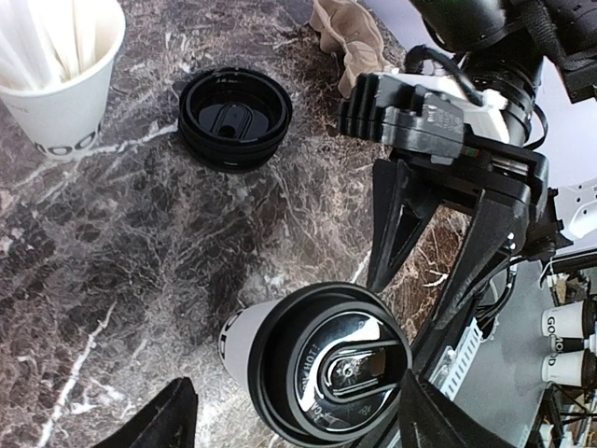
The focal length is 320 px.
The correct sideways move for the gripper to avoid the black lid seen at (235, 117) is to the right.
Sliding the cup over to the black lid would move it in the image in this vertical direction: up.
Pushing the cup to the black lid moves it, in depth from the camera, farther
The sideways direction that takes the gripper away from the cup is left.
